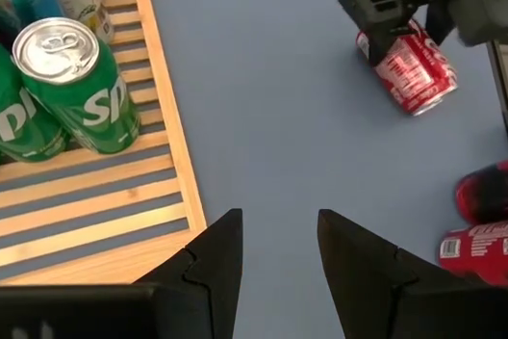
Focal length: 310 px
Input: If the photo is trimmed a little at a time from the top, which of the red Coca-Cola can at (417, 73) or the red cola can at (502, 252) gets cut off first?
A. the red cola can
B. the red Coca-Cola can
Output: B
Input: Would a gripper starting at the left edge of the image have more or less risk of hitting the green can at (66, 64) than one at the right edge?
A. less
B. more
Output: B
Input: After a pan to centre the red cola can at (502, 252) that goes twice as far as needed, on which side of centre does the red cola can at (502, 252) end up, right or left?
A. left
B. right
Output: A
Input: A curtain drawn sideways across the camera's view hides the red Coca-Cola can at (417, 73) sooner than the green can at (66, 64). Was it drawn from the left or right?
A. left
B. right
Output: B
Input: In the camera image, which one lacks the other on its right side: the red Coca-Cola can at (417, 73) or the red cola can at (502, 252)?
A. the red Coca-Cola can
B. the red cola can
Output: B
